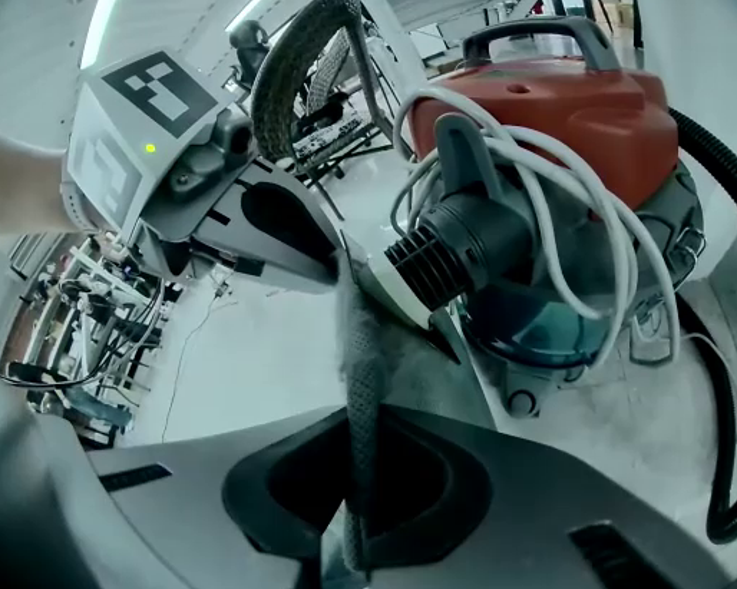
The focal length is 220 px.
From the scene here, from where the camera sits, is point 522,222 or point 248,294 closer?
point 522,222

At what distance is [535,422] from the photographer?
0.286 m

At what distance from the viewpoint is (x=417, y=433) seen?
0.242 feet

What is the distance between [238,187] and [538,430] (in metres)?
0.506

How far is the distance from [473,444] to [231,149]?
0.633ft

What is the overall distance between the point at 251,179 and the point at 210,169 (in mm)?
38

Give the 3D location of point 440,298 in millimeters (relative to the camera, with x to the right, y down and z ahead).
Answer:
(41, 2, 118)

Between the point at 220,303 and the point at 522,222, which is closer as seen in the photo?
the point at 522,222

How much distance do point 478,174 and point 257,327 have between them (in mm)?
1001

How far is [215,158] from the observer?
10.0 centimetres

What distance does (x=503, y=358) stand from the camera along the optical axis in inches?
11.83

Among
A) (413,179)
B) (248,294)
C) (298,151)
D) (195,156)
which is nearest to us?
(195,156)

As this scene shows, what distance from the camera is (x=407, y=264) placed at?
0.381ft

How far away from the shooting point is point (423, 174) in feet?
0.444

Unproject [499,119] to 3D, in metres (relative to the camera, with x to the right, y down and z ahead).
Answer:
(0.066, -0.090, 0.083)

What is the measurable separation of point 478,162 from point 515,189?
2.6cm

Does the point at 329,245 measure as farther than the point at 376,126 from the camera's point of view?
No

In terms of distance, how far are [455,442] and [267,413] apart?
0.770 m

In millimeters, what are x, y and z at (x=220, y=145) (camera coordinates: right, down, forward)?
(-89, -90, 101)

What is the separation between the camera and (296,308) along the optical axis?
2.730ft

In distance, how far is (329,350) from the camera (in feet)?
2.137

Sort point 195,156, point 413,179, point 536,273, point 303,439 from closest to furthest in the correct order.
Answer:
1. point 303,439
2. point 195,156
3. point 536,273
4. point 413,179

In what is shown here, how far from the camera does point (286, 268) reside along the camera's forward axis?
133 millimetres
